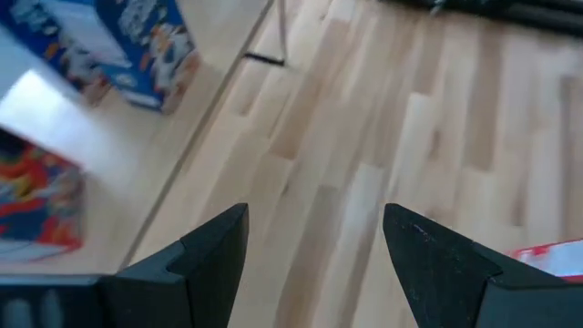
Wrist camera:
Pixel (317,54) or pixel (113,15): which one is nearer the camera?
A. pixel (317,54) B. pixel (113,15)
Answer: B
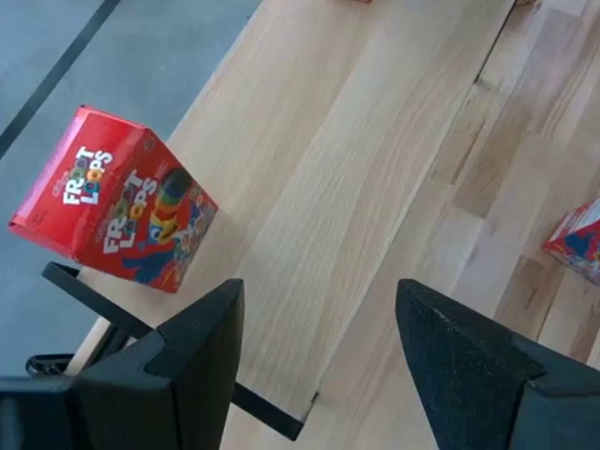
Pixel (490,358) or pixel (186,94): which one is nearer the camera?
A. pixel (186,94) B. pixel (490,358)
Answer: B
